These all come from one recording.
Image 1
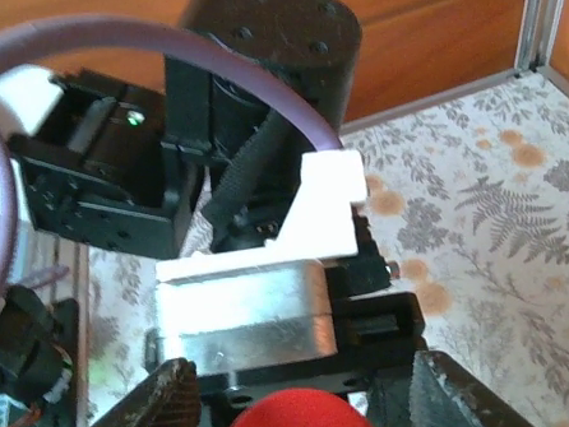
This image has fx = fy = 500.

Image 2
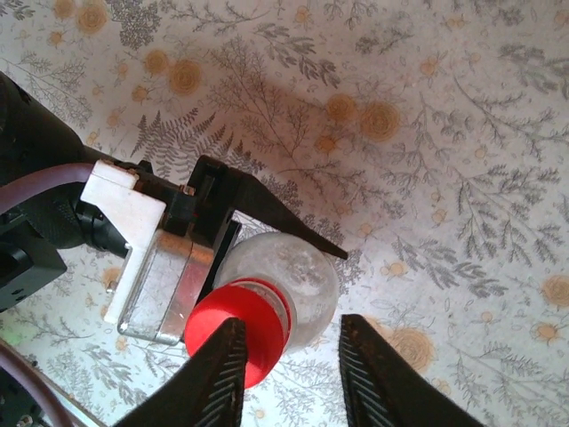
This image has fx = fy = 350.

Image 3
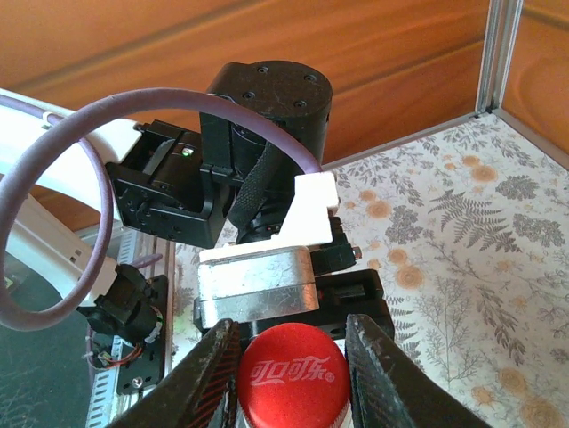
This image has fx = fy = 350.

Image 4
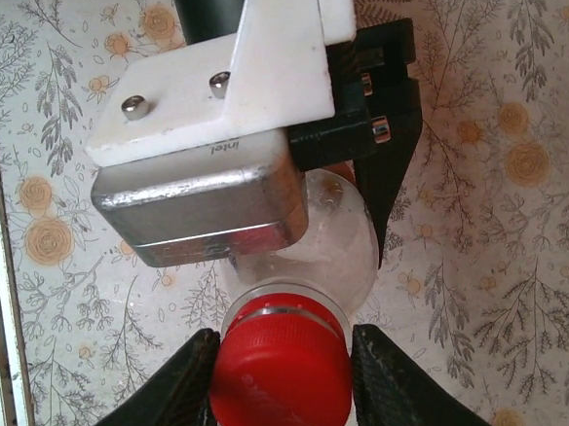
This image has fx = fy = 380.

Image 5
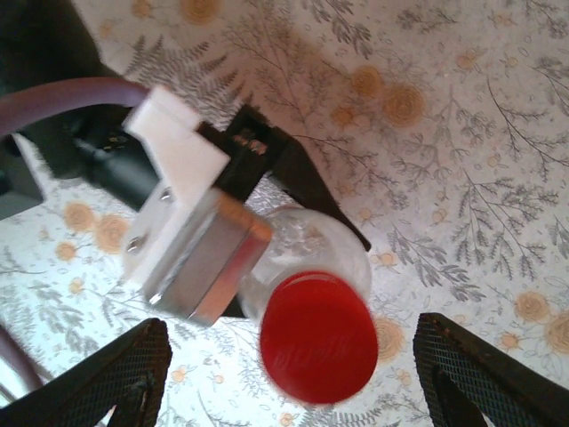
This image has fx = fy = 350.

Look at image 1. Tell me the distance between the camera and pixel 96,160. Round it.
22 centimeters
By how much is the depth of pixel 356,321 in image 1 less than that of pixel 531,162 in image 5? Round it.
14 centimeters
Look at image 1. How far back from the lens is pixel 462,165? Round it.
65 centimeters
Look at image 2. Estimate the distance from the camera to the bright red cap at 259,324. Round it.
10 centimeters
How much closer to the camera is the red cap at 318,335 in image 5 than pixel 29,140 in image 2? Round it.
7 centimeters
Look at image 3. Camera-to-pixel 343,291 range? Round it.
19 centimeters
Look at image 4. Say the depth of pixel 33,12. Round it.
32 centimeters
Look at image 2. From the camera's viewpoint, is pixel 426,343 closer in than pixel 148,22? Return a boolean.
true
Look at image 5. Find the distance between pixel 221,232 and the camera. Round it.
10 centimeters
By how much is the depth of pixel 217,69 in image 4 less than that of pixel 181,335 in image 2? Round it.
5 centimeters
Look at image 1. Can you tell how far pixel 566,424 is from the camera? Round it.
43 centimeters
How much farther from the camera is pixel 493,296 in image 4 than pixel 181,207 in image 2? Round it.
18 centimeters
